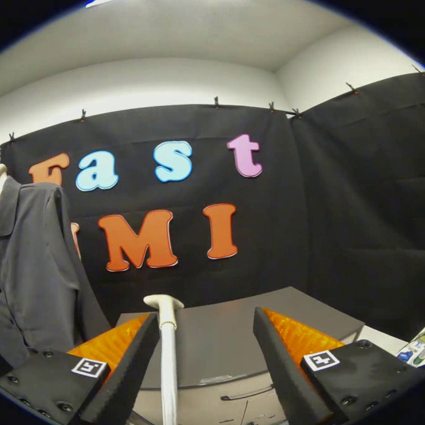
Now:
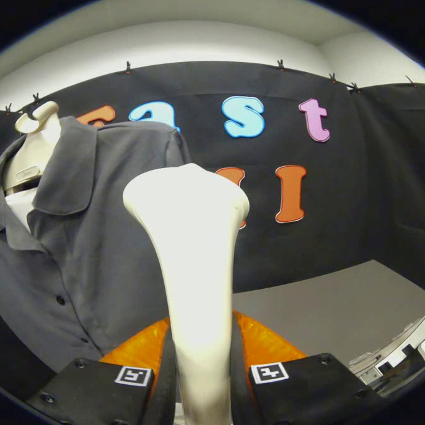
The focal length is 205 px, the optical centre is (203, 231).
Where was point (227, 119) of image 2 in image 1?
[157, 165]
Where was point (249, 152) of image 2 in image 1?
[178, 194]
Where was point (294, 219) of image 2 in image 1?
[228, 255]
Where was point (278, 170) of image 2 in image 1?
[206, 210]
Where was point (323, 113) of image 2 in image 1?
[255, 147]
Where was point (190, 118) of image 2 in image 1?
[127, 166]
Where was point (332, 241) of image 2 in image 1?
[272, 271]
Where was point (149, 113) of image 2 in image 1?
[94, 161]
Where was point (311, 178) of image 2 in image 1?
[242, 214]
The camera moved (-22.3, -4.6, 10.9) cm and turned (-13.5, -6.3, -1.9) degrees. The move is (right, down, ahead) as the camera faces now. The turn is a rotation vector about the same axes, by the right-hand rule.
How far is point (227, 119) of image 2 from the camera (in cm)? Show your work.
Same point in image 1: (157, 165)
Lens distortion: too large to triangulate
Depth ≈ 81.5 cm
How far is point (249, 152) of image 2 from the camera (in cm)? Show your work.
Same point in image 1: (178, 194)
Lens distortion: too large to triangulate
Depth ≈ 87.6 cm
